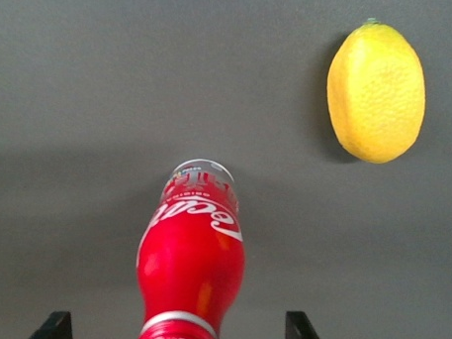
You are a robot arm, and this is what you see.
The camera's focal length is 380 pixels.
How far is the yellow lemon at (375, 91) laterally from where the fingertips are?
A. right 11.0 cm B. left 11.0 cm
A.

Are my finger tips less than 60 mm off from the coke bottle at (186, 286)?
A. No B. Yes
B.

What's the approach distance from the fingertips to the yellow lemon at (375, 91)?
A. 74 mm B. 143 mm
A.

